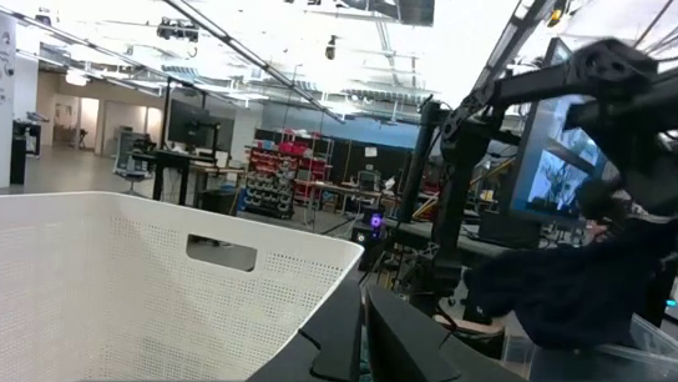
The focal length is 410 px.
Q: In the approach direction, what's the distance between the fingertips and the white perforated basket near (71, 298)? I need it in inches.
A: 9.8 in along the approach axis.
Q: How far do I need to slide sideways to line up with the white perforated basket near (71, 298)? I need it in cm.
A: 26.2 cm left, approximately.
